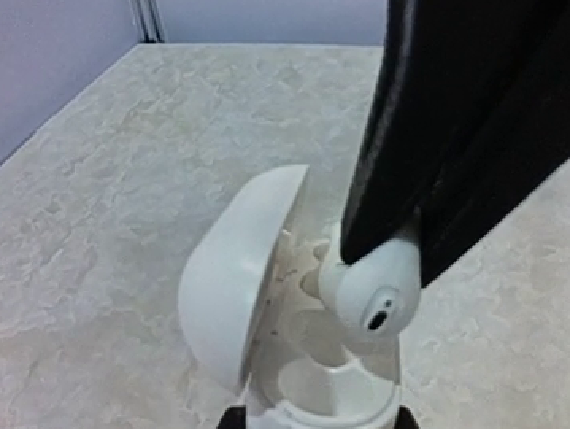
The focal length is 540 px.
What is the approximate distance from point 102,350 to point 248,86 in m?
0.395

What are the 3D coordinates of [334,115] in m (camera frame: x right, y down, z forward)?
(0.054, -0.109, 0.585)

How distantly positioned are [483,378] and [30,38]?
26.16 inches

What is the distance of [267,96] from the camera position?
0.637 meters

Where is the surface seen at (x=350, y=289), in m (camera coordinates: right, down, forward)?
(0.009, 0.011, 0.078)

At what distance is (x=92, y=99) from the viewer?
2.318 feet

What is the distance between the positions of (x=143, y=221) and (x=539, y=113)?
0.467m

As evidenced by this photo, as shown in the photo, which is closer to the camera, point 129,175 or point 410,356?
point 410,356

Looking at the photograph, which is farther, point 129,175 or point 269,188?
point 129,175

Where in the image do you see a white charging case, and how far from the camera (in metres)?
(319, 428), 0.074 metres

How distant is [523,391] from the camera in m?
0.312

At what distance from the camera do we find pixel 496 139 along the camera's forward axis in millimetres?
66

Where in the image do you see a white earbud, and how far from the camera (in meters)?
(370, 288), 0.076 meters

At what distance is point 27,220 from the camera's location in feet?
1.718

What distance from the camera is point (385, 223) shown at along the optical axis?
0.075 meters

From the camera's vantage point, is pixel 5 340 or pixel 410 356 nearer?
pixel 410 356

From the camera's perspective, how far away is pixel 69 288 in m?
0.444

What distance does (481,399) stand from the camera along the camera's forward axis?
315 mm

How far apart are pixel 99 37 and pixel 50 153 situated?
25.8cm
